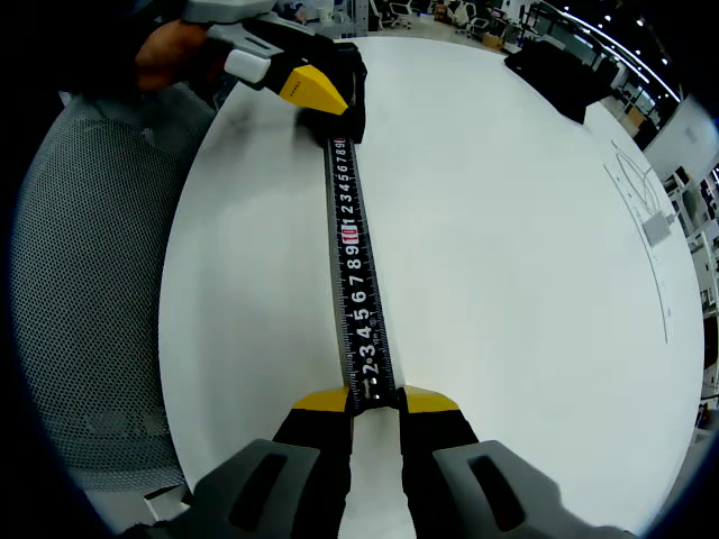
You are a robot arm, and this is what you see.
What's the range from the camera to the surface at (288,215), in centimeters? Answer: Depth: 16.0 cm.
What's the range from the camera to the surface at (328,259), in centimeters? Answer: Depth: 14.9 cm.
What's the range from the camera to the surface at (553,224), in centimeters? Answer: Depth: 16.1 cm.
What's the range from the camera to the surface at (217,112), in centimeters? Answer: Depth: 23.1 cm.
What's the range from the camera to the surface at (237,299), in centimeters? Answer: Depth: 14.0 cm.
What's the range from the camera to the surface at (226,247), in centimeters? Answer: Depth: 15.3 cm.
